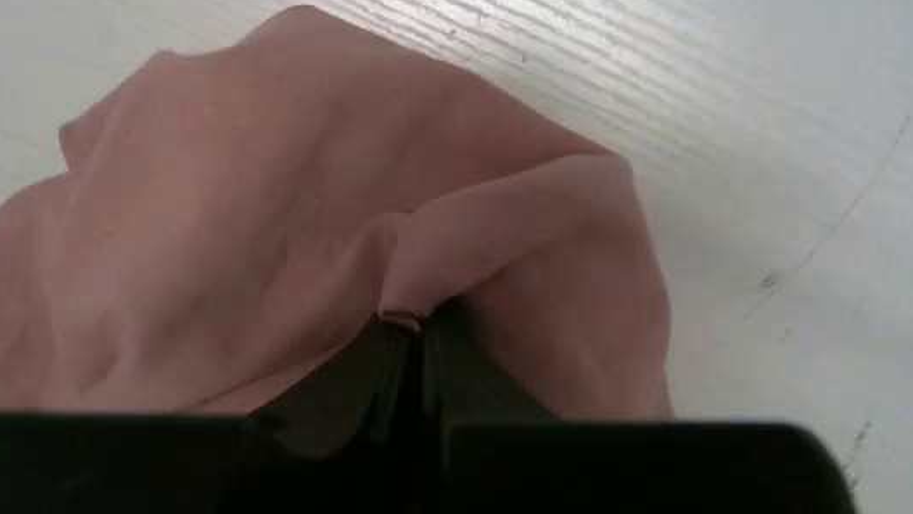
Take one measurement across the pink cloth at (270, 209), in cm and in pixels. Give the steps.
Actual size ≈ 15.6 cm
Endpoints: (1, 207), (639, 214)
Size in the image = √((639 − 1)² + (214 − 207)²) = 638 px
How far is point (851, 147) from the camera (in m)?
0.162
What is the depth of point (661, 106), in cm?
16.3
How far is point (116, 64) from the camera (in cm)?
16.9
